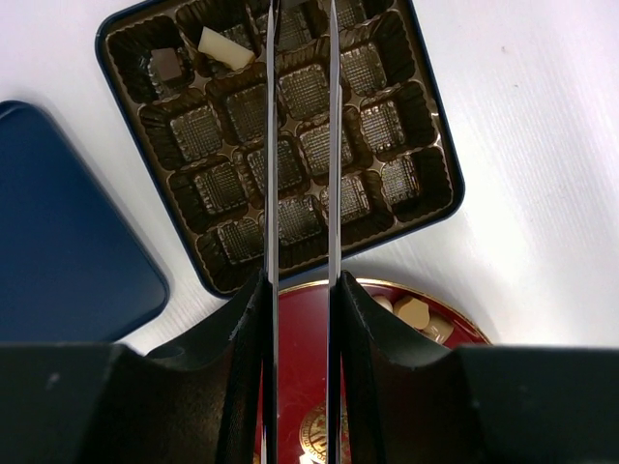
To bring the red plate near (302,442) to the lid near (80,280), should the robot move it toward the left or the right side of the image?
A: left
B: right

A

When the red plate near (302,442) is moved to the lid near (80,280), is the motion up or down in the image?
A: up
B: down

A

